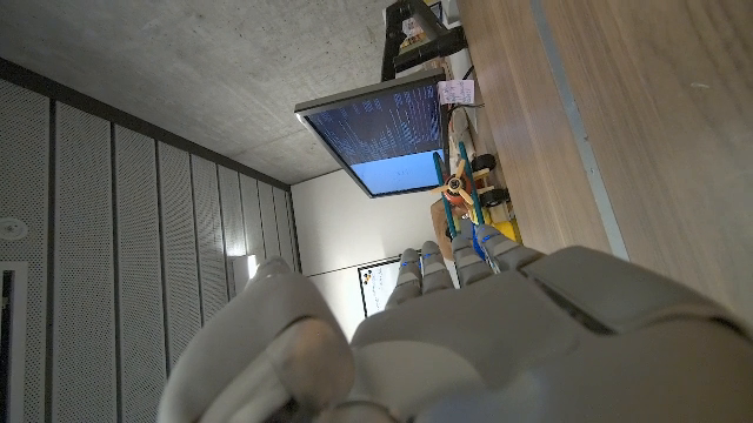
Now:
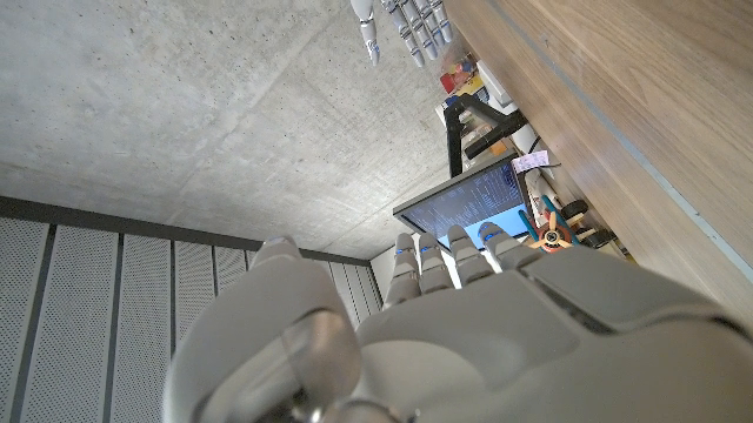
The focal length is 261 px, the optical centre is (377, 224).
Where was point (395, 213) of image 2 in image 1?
[299, 111]
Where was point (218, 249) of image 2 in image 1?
[62, 107]
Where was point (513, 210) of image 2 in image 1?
[430, 153]
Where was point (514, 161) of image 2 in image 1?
[440, 85]
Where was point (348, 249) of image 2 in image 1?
[265, 165]
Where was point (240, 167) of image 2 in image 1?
out of view
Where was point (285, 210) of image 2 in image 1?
[177, 86]
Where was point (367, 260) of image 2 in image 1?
[287, 184]
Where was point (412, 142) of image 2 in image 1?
[354, 54]
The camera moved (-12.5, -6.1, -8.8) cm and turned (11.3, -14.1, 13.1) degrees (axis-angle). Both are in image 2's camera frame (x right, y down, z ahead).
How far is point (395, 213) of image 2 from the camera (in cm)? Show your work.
Match in image 1: (299, 111)
Lens distortion: small, but non-square pixels can throw off triangulation
Estimated depth ≈ 80.9 cm
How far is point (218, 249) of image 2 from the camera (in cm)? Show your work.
Match in image 1: (62, 107)
Lens distortion: small, but non-square pixels can throw off triangulation
Estimated depth ≈ 153.0 cm
